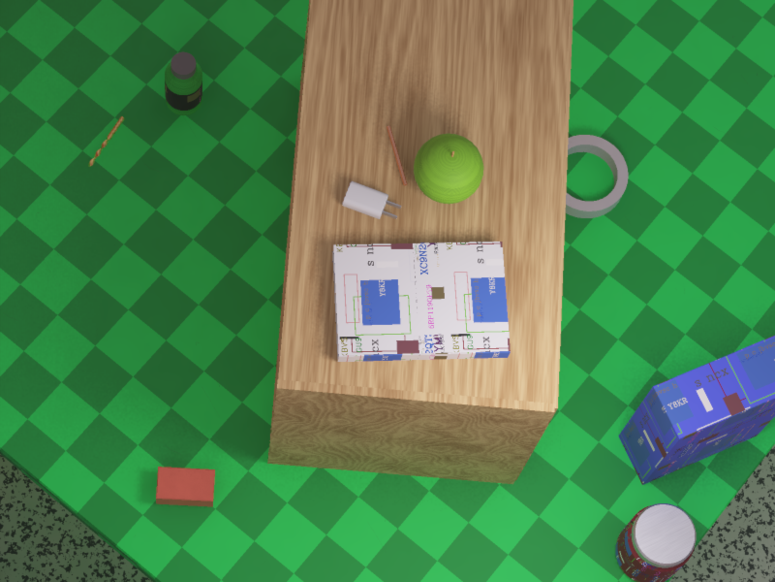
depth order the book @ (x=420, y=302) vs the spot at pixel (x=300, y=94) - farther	the spot at pixel (x=300, y=94)
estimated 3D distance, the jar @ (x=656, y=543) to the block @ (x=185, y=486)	0.54 m
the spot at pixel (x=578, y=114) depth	2.66 m
